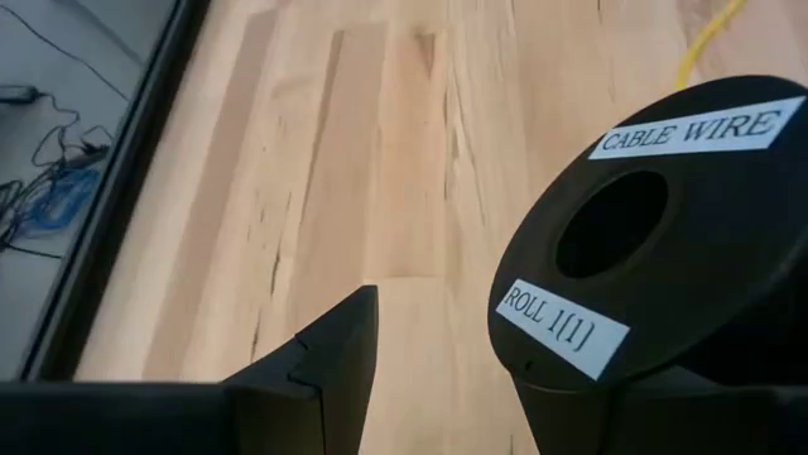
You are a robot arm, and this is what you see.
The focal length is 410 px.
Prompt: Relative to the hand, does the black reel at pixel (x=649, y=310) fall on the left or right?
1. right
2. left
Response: 1. right

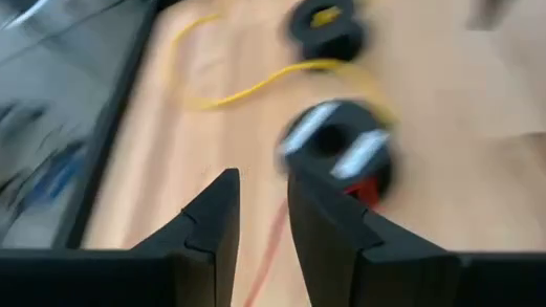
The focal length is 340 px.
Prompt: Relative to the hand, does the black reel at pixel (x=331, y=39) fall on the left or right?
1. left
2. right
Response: 2. right

